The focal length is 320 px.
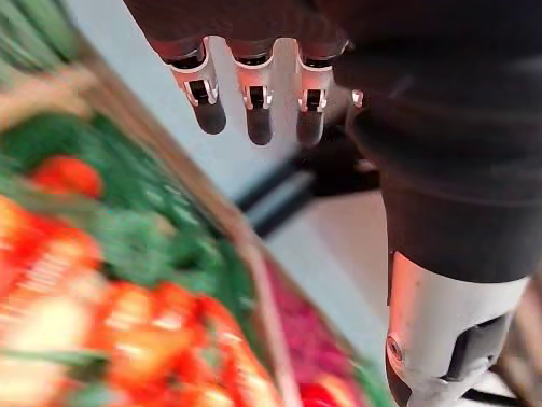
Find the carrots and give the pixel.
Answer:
(156, 351)

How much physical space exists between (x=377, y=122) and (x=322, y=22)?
26mm

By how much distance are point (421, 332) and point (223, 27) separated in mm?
93

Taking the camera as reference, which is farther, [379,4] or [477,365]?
[477,365]

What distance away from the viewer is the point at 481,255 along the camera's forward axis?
0.07 metres

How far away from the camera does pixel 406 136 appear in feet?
0.20

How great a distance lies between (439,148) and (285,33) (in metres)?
0.05

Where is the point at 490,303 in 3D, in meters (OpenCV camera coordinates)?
(0.052, 0.024, 0.073)

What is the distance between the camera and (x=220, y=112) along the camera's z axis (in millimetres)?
174

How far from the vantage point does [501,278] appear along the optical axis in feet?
0.23

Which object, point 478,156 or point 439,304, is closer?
point 478,156

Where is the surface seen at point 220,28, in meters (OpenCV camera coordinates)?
(-0.012, -0.042, 0.083)

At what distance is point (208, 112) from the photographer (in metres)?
0.17

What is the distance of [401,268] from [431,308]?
0.01 meters

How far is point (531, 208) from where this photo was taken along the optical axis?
5.9 cm

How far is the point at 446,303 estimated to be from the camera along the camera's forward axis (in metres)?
0.08

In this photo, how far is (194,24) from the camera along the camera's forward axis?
0.08m
